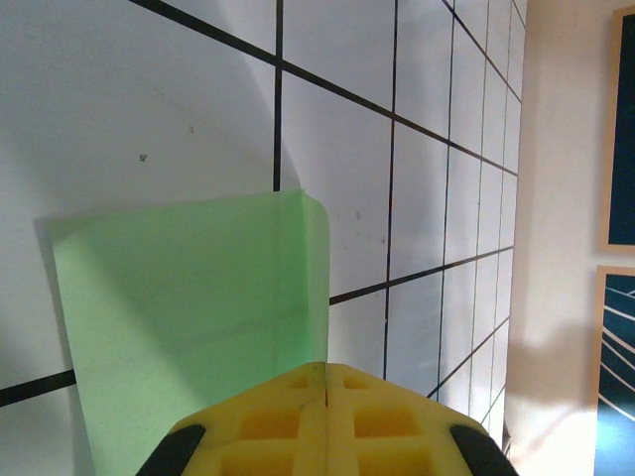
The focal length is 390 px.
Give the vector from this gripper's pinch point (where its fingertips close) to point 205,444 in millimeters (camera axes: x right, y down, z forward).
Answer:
(-18, -3, -35)

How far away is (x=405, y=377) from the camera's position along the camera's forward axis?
0.882 ft

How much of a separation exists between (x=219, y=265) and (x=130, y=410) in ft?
0.17

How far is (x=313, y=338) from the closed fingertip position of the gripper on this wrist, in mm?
88

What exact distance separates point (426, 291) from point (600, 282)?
1.330 feet

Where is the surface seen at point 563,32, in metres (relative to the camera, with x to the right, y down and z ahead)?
(0.355, -0.299, 0.558)

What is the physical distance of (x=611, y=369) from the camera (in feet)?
1.77

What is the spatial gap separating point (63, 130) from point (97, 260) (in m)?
0.03

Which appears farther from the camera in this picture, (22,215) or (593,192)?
(593,192)

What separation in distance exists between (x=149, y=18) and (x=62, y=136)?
0.140ft

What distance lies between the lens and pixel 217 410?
69 millimetres

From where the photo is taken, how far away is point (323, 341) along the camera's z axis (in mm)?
189

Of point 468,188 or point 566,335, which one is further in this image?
point 566,335

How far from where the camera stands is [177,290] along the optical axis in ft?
0.40

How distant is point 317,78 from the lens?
0.17 meters

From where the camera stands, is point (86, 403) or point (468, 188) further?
point (468, 188)

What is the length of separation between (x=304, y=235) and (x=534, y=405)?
60.5 cm

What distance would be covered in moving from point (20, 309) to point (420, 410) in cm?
8.9

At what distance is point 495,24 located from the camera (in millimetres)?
405

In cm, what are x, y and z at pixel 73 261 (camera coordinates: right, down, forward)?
(-6.0, 0.5, 9.7)

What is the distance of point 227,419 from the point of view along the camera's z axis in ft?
0.22

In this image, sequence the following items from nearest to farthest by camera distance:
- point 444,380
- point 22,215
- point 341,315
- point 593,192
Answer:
point 22,215, point 341,315, point 444,380, point 593,192

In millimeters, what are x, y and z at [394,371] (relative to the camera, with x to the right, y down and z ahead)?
(51, 85, 253)

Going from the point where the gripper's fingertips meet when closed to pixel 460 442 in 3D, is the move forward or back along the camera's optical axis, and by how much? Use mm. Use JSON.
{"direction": "back", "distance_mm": 34}

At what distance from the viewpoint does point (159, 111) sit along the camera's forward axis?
4.43 inches

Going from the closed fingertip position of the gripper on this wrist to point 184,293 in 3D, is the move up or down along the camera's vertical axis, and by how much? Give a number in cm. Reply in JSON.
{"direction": "up", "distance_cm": 1.8}

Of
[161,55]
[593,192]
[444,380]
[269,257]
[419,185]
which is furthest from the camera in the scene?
[593,192]
